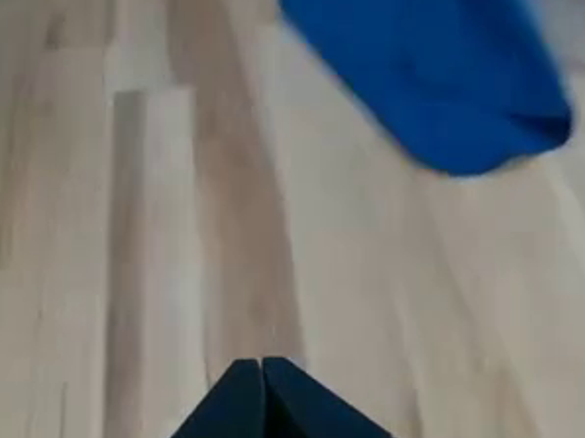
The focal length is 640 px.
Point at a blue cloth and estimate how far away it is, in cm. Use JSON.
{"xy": [407, 8], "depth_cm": 38.4}
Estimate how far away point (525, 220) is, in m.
0.31
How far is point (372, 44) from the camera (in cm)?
37.1
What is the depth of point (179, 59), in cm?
37.6
